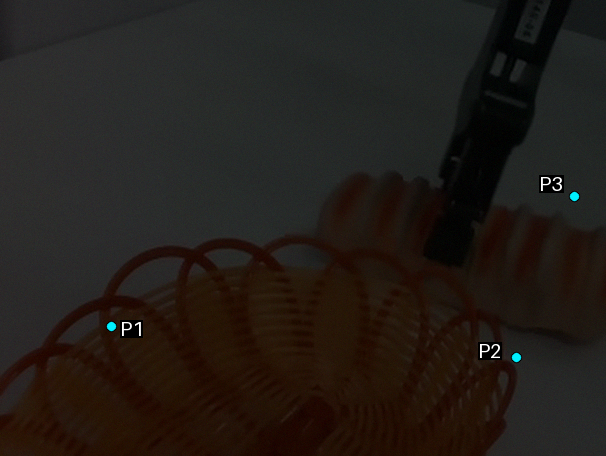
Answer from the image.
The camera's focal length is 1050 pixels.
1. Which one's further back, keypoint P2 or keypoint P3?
Keypoint P3
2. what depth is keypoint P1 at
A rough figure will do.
14 inches
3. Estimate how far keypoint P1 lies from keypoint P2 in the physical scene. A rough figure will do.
7 inches
